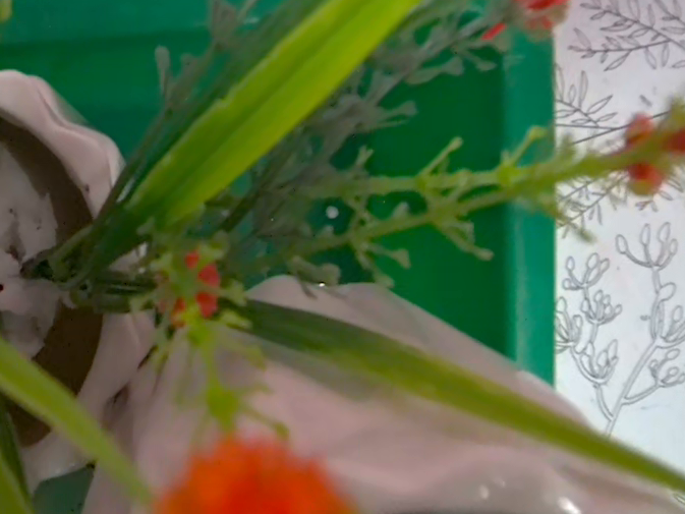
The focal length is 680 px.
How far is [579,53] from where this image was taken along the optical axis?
232 mm

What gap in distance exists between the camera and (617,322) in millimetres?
246

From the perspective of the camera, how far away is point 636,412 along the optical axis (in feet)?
0.824

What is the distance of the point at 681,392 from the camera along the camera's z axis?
0.836ft

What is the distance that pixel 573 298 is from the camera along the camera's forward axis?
240 millimetres
